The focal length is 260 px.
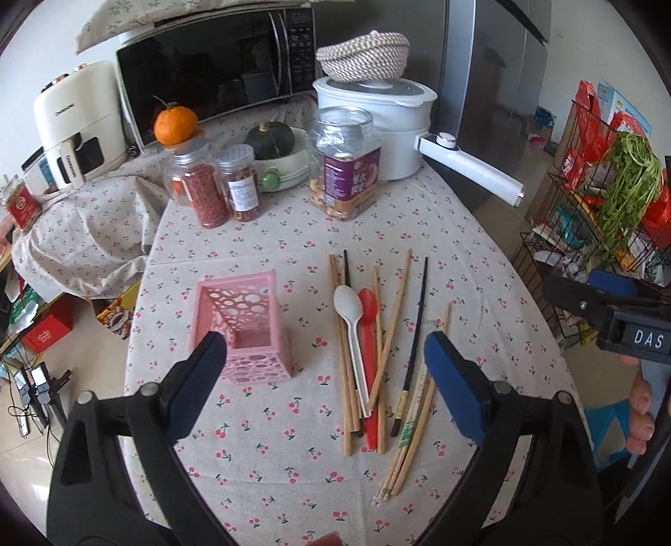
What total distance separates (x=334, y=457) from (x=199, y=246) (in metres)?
0.353

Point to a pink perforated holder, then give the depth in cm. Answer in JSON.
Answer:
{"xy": [243, 328], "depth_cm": 28.2}

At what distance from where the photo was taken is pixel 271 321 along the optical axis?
19.4cm

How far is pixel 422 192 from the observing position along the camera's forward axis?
456 millimetres

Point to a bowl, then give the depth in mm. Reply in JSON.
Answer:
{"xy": [289, 167], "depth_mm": 416}

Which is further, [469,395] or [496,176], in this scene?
[496,176]

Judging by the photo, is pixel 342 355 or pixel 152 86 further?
pixel 152 86

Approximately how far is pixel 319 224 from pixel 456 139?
39.9 centimetres

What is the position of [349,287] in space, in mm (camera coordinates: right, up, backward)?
(31, -29, -315)

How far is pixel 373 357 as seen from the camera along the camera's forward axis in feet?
0.874

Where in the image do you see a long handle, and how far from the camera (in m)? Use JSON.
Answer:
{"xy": [470, 168], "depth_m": 0.350}

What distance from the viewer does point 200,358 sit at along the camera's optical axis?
0.084 meters

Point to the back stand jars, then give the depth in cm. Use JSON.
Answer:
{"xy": [346, 164], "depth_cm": 32.7}

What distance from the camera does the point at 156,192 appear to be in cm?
49.8

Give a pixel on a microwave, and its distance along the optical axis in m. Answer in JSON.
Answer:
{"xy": [210, 72], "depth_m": 0.387}

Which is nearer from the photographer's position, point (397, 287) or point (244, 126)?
point (397, 287)

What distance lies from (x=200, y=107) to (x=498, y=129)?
2.737 feet

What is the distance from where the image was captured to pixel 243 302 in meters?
0.245

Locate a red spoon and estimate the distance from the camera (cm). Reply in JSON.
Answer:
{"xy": [368, 336], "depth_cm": 27.8}

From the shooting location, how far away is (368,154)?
339 mm

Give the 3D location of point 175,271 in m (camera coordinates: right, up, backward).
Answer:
(-0.227, -0.012, -0.350)

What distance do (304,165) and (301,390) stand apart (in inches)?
14.09

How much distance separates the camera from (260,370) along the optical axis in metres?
0.222
